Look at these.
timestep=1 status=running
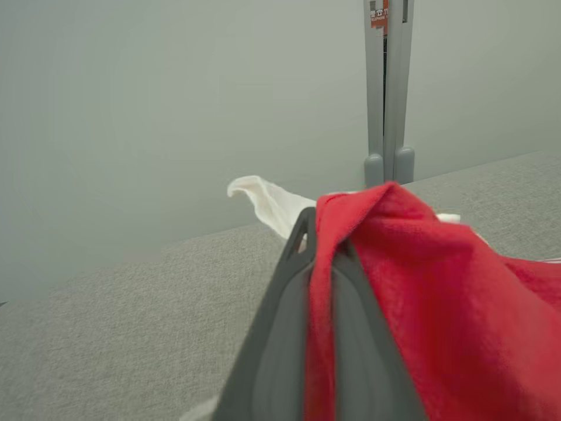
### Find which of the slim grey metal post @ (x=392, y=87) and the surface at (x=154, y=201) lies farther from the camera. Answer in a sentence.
The more distant is the surface at (x=154, y=201).

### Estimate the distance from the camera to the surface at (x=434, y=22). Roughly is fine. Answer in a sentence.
The depth is 411 mm.

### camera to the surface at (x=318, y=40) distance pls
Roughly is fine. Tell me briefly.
About 419 mm from the camera.

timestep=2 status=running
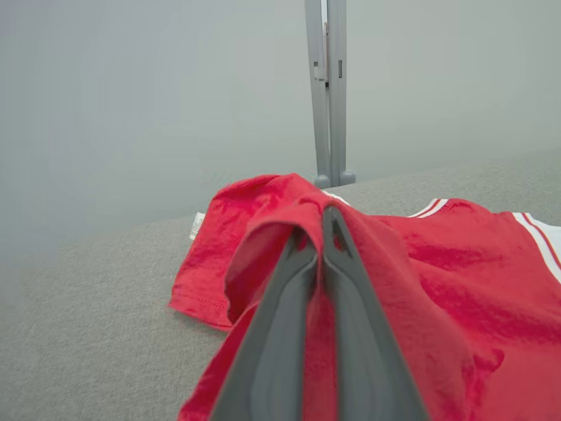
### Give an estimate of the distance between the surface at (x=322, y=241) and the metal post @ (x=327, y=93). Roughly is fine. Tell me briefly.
About 594 mm.

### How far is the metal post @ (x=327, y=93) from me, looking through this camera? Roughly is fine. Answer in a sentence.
The depth is 609 mm.

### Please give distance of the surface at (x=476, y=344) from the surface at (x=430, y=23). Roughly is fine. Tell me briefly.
629 mm or so.

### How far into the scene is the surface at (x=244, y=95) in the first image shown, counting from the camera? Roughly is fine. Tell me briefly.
Looks like 463 mm.

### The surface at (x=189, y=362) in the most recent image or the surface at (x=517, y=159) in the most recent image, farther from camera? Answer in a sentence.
It's the surface at (x=517, y=159) in the most recent image.

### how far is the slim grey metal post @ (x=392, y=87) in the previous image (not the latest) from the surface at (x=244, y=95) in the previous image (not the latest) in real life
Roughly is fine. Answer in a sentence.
It's about 252 mm.

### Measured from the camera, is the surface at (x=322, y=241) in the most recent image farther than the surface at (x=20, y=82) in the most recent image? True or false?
False

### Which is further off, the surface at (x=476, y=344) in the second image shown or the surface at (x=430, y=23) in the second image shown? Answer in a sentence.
The surface at (x=430, y=23) in the second image shown, it's more distant.

